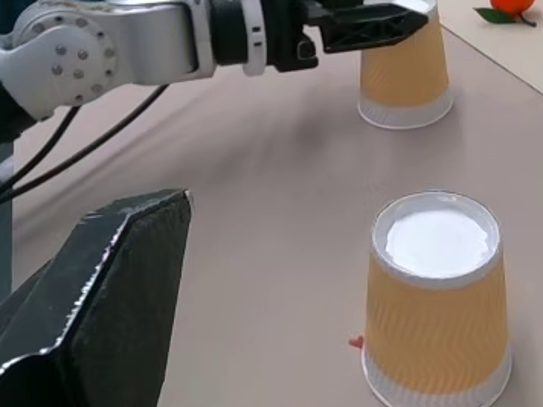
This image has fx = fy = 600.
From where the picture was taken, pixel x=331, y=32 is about 15 in away.
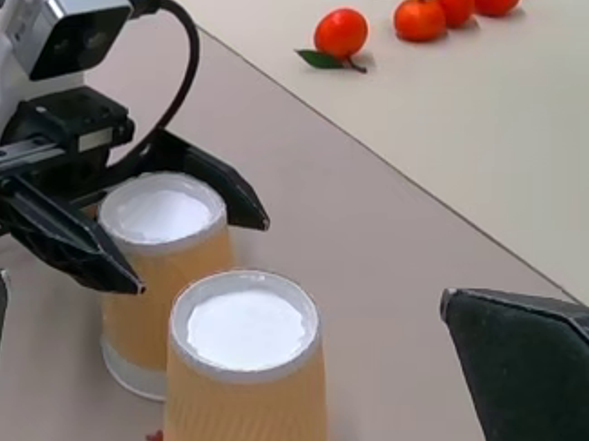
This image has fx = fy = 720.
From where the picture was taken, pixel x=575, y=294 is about 15 in away.
